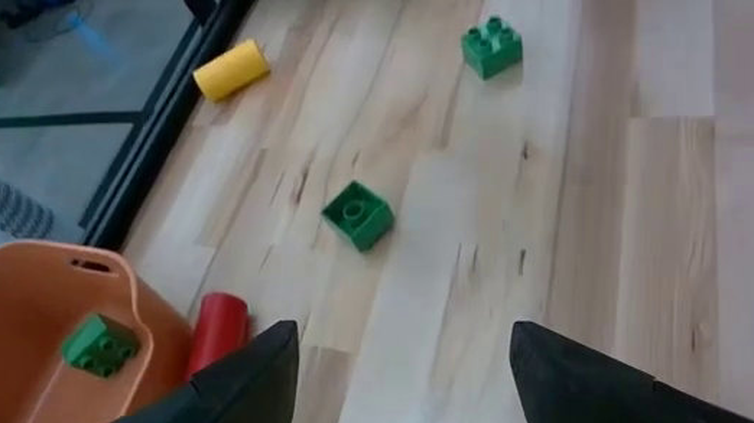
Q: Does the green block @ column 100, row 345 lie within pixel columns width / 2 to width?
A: no
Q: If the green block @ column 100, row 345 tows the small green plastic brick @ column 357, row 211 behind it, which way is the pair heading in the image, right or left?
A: left
